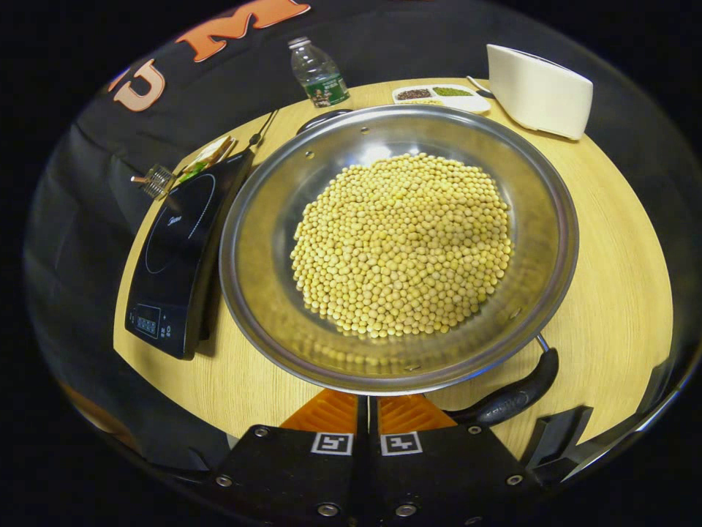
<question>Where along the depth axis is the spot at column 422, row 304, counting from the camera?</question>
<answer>I'd say 164 millimeters.</answer>
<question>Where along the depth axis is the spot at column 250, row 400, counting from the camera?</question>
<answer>I'd say 200 millimeters.</answer>
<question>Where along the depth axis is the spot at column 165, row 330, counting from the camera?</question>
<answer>I'd say 219 millimeters.</answer>
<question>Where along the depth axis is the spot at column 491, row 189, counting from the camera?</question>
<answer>I'd say 177 millimeters.</answer>
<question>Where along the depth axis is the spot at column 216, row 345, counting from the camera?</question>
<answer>I'd say 242 millimeters.</answer>
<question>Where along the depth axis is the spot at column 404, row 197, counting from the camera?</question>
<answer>I'd say 206 millimeters.</answer>
